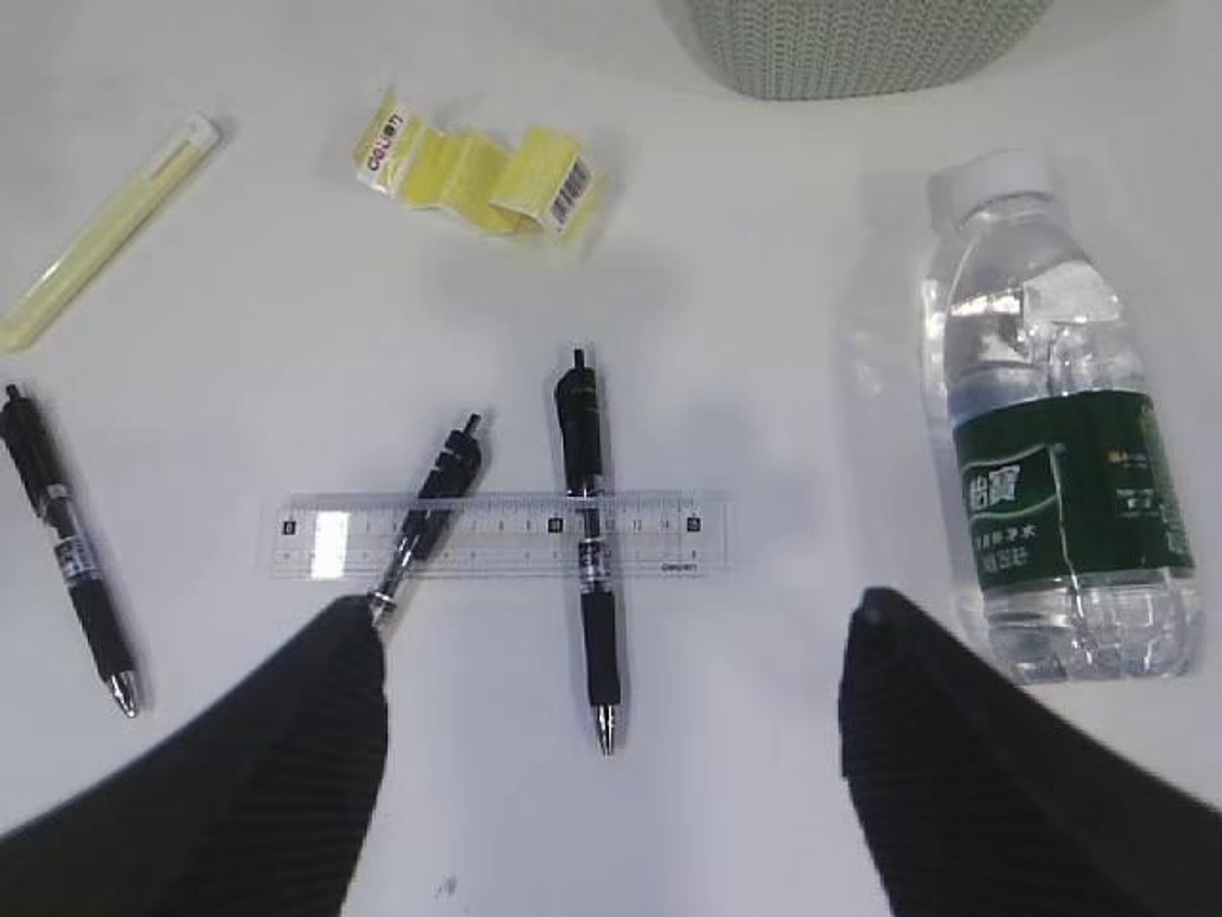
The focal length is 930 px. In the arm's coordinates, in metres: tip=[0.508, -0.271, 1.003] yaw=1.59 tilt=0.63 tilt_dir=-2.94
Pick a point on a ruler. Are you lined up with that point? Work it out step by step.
Ruler: pixel (663, 533)
Spot straight below the gripper: (674, 608)
Offset right in the image ~ -0.003 m
Offset up in the image ~ 0.027 m
Image right, in the arm's axes = (cos(yaw), sin(yaw)) = (cos(1.59), sin(1.59)) = (-0.019, 1.000)
Image up, in the arm's axes = (-sin(yaw), cos(yaw)) = (-1.000, -0.019)
Move = offset right * image right + offset up * image up = -0.003 * (-0.019, 1.000) + 0.027 * (-1.000, -0.019) = (-0.027, -0.004) m
Goal = tip + move = (0.508, -0.271) + (-0.027, -0.004) = (0.481, -0.275) m
Distance to move = sqrt((-0.027)**2 + (-0.004)**2) = 0.027 m
Lined up (within 0.02 m)? 0.027 >= 0.02, so no
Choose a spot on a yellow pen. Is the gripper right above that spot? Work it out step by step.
Yellow pen: pixel (184, 151)
Spot straight below the gripper: (674, 608)
Offset right in the image ~ -0.206 m
Offset up in the image ~ 0.196 m
Image right, in the arm's axes = (cos(yaw), sin(yaw)) = (cos(1.59), sin(1.59)) = (-0.019, 1.000)
Image up, in the arm's axes = (-sin(yaw), cos(yaw)) = (-1.000, -0.019)
Move = offset right * image right + offset up * image up = -0.206 * (-0.019, 1.000) + 0.196 * (-1.000, -0.019) = (-0.192, -0.210) m
Goal = tip + move = (0.508, -0.271) + (-0.192, -0.210) = (0.316, -0.481) m
Distance to move = sqrt((-0.192)**2 + (-0.210)**2) = 0.285 m
Lined up (within 0.02 m)? 0.285 >= 0.02, so no
